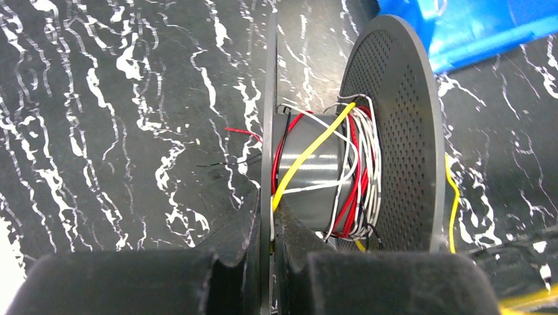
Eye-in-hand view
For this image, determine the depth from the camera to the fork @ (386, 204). I'd need a view that shows the fork, and this one doesn't.
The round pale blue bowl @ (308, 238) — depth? I don't see the round pale blue bowl anywhere in the frame.
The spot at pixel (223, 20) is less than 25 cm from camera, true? no
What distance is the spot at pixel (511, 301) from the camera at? around 33.5 cm
